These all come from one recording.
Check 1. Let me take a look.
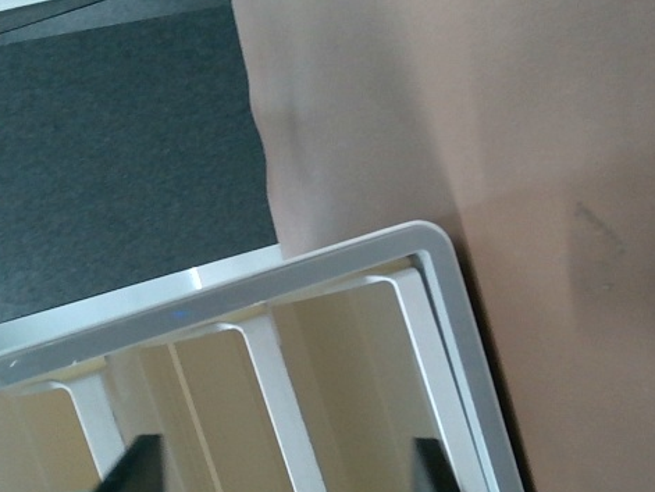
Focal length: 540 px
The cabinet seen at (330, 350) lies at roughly 9.7 inches from the camera.
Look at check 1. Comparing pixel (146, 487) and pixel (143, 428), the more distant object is pixel (143, 428).
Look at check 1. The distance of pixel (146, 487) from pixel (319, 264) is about 4.1 inches.
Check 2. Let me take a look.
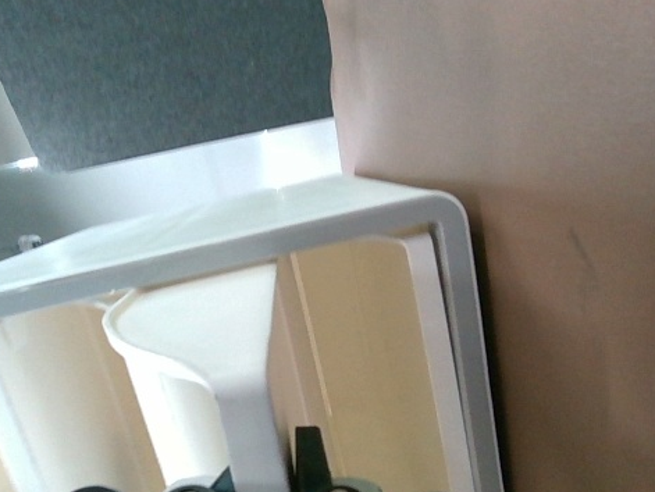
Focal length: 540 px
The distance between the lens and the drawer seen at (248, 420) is 4.8 inches.
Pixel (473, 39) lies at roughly 8.1 inches from the camera.
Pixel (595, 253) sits 5.9 inches from the camera.
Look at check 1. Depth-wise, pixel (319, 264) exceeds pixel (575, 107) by 2.5 inches.
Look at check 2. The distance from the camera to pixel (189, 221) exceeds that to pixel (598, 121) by 7.5 inches.
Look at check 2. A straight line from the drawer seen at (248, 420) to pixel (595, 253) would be 4.1 inches long.
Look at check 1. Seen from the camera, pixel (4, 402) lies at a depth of 8.3 inches.
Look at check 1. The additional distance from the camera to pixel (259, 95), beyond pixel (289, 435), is 13.3 inches.
